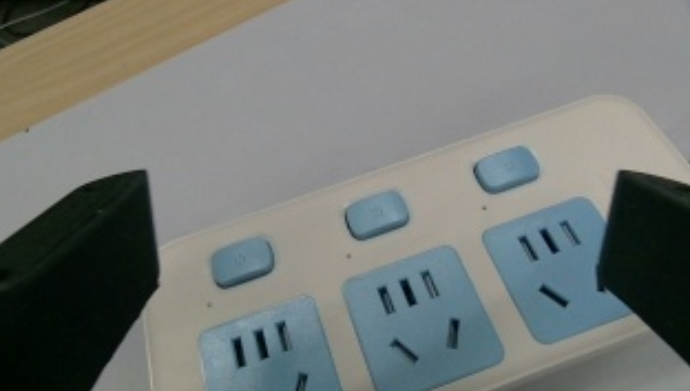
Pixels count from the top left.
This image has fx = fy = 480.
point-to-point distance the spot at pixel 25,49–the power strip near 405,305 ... 27.8 cm
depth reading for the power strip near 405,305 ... 13.0 cm
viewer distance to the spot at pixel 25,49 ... 27.8 cm
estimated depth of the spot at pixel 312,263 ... 13.9 cm
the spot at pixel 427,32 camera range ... 21.5 cm
